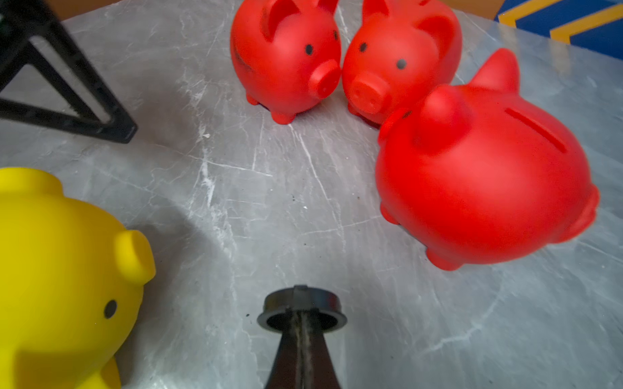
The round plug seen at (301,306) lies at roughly 83 millimetres from the camera.
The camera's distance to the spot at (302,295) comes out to 86 millimetres.
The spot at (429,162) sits 132 millimetres from the camera.
